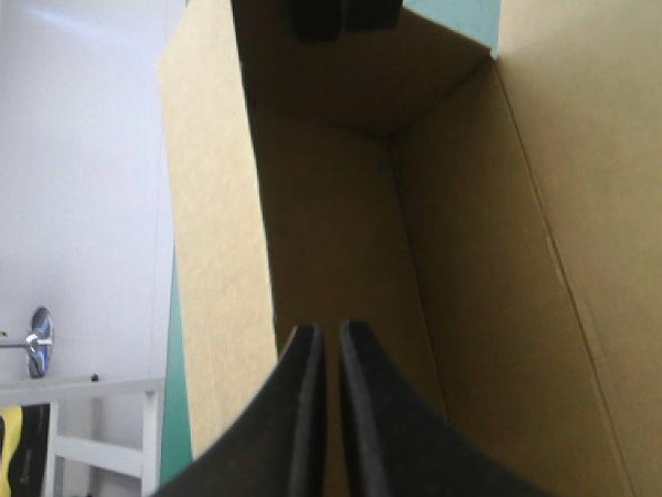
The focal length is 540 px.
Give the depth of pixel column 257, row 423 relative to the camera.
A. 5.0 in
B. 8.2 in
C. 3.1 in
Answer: C
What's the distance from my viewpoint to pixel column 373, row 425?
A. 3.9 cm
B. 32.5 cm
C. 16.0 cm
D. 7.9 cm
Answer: D
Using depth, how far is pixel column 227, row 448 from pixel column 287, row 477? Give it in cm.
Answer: 1.1 cm
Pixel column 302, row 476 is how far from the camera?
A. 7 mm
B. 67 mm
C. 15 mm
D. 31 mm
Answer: B
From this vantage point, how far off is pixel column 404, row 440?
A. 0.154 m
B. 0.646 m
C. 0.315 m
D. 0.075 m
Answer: D
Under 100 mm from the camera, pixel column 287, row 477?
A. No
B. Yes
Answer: B
